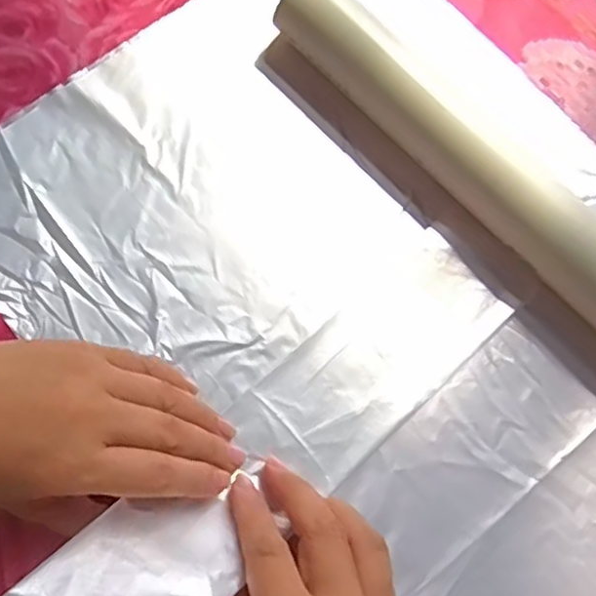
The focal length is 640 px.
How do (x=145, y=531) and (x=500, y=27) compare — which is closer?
(x=145, y=531)

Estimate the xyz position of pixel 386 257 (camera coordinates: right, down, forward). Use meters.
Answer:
(0.045, -0.022, 0.342)

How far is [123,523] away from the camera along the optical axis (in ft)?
0.859

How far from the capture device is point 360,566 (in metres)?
0.264

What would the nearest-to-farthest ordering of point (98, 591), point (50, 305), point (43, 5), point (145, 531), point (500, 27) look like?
point (98, 591)
point (145, 531)
point (50, 305)
point (43, 5)
point (500, 27)

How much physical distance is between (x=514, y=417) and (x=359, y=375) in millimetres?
79

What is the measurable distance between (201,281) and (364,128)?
0.403ft

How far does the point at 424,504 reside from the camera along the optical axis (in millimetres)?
316

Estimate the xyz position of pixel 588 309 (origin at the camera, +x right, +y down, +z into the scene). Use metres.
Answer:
(0.145, 0.005, 0.344)

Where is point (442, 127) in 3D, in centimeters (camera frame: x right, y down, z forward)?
(7.4, -9.0, 34.2)

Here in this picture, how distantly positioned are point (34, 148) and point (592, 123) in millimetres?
309

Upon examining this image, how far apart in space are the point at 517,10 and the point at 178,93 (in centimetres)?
20.6

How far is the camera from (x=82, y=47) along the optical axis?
0.339m

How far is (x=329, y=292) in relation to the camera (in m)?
0.331

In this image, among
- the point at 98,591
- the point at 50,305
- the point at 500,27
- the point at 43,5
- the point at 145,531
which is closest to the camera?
the point at 98,591

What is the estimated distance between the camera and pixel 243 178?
0.338 m

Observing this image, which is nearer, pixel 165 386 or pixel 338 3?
pixel 165 386

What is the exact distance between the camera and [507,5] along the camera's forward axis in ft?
1.267

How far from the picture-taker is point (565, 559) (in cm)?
32.0

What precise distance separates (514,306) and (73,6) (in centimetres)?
29.3

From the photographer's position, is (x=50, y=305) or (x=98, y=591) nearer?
(x=98, y=591)

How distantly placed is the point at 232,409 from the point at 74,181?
0.473 feet

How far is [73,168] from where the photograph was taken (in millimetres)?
324
